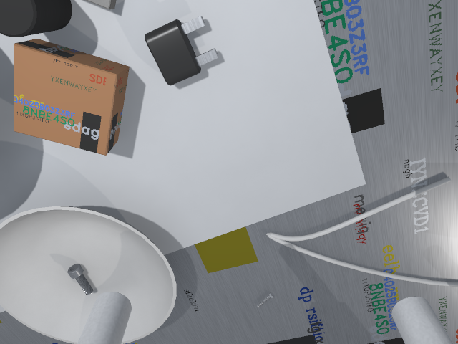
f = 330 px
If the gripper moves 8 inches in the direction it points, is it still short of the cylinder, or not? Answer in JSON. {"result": false}
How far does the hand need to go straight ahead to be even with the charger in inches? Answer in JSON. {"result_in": 6.2}
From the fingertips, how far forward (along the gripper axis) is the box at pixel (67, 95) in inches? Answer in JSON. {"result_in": 5.5}
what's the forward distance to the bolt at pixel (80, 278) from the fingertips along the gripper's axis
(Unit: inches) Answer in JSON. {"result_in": 5.9}
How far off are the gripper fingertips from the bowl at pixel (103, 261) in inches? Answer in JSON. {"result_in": 10.0}
